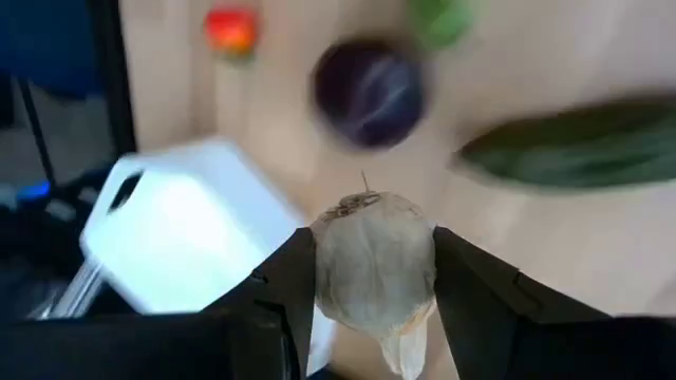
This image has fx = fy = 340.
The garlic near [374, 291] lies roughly 1.7 centimetres from the fingertips.
